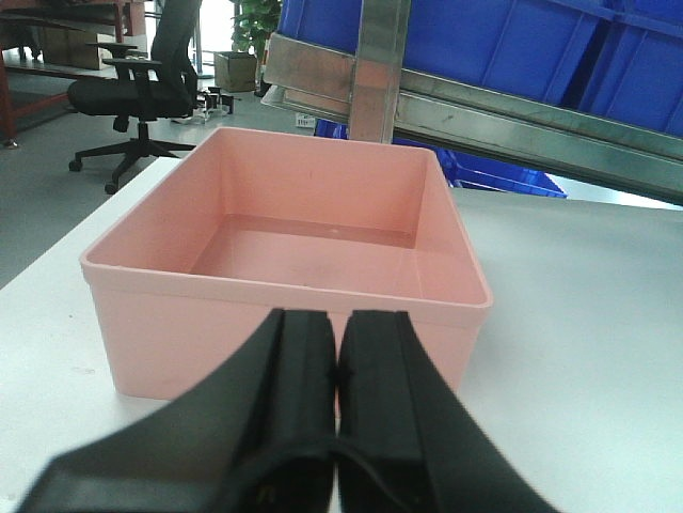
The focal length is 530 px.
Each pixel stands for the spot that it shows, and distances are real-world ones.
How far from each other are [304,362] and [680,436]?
0.37 meters

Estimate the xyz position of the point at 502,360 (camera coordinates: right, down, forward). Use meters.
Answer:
(0.132, 0.097, 0.404)

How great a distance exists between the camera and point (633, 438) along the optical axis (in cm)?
34.9

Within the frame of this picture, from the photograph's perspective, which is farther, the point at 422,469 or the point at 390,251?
the point at 390,251

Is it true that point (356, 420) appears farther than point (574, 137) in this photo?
No

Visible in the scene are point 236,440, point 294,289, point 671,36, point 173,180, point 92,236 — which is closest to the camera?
point 236,440

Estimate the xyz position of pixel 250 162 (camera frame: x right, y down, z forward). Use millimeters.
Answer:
(-84, -75, 559)

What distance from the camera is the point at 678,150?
76.1cm

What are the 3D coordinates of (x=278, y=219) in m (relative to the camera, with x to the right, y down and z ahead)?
(-0.058, -0.015, 0.586)

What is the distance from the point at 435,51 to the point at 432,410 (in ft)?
2.44

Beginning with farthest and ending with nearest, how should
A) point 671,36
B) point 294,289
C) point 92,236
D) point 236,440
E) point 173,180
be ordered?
1. point 671,36
2. point 92,236
3. point 173,180
4. point 294,289
5. point 236,440

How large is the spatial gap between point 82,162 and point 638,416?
2.94 meters

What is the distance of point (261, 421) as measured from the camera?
7.7cm

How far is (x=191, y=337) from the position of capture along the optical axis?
0.31 m

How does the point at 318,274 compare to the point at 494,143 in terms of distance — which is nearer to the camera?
the point at 318,274

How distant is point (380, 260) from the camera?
0.52 m

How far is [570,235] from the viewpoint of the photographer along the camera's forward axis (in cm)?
62.9

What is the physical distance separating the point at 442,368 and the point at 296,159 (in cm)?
28.9

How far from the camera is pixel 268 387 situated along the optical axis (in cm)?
8.5

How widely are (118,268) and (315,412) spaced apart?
0.24 metres

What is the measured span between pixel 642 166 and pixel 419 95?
358 mm

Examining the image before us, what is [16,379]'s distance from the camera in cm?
34.3

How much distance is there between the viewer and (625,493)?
310 millimetres
